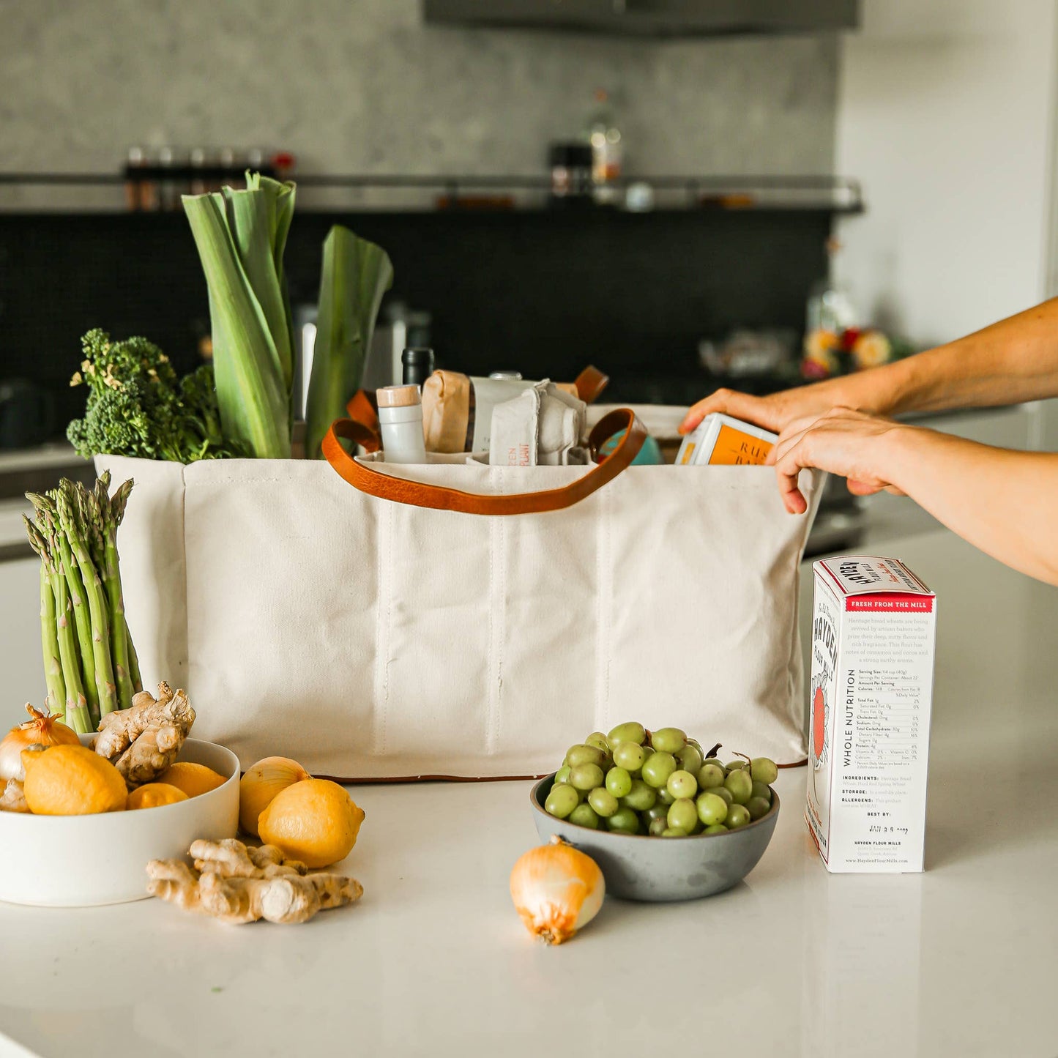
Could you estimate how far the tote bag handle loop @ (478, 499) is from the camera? Close to 4.0 ft.
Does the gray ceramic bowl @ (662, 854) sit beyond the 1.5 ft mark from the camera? Yes.
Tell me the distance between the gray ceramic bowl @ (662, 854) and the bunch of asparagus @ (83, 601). Roughly 1.3 ft.
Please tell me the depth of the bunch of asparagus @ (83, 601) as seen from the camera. It's roughly 3.9 ft from the lens.
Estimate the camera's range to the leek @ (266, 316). 4.4 ft or so.
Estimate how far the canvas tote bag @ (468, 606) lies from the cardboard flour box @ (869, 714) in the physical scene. approx 0.9 ft
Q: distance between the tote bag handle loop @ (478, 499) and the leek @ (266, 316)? About 0.8 ft apart.
